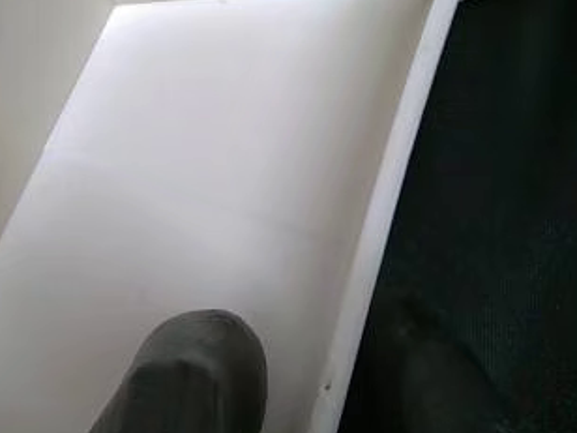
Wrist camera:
| range to the point at (497, 111) | 0.150 m |
| the point at (98, 274) distance from viewpoint | 0.129 m |
| the point at (193, 223) camera distance | 0.134 m |
| the point at (68, 137) z-depth | 0.145 m |
| the point at (107, 164) depth estimate | 0.142 m |
| depth of the point at (523, 49) | 0.156 m |
| the point at (547, 192) depth value | 0.137 m |
